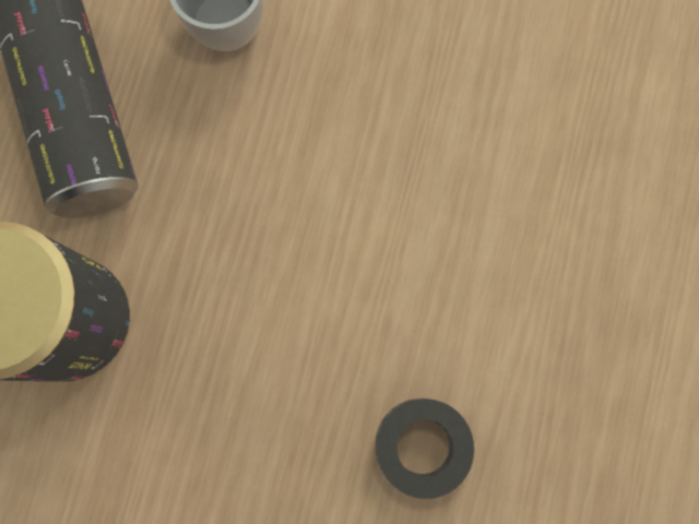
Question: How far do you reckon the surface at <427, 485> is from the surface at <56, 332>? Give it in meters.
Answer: 0.216 m

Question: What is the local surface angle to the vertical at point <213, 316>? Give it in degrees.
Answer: 90°

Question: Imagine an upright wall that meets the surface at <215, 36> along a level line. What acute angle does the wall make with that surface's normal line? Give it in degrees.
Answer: 87°

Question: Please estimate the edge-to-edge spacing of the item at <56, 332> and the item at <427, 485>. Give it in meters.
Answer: 0.158 m

